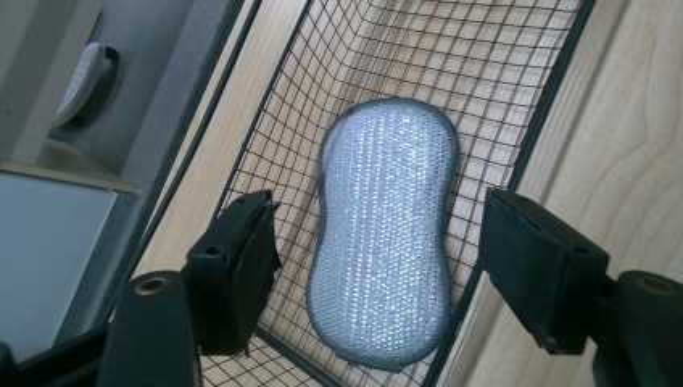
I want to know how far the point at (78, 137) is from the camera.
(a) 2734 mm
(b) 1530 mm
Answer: (b)
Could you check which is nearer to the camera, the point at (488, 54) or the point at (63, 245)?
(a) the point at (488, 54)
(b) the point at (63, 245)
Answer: (a)
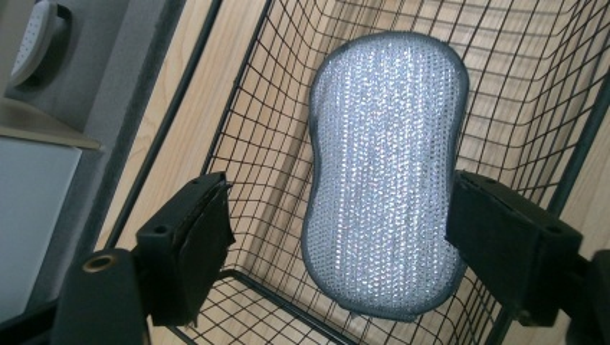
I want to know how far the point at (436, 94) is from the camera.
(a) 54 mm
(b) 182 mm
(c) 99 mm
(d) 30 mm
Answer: (b)
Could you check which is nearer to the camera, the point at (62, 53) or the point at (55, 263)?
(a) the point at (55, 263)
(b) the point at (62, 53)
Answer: (a)
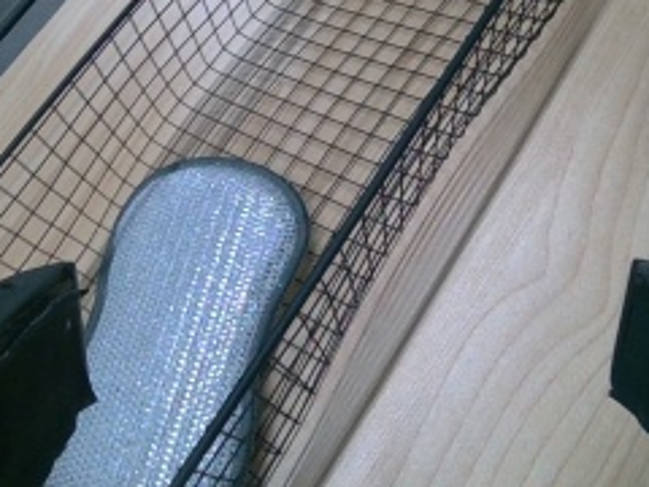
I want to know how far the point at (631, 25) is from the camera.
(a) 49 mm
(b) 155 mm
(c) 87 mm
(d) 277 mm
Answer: (d)
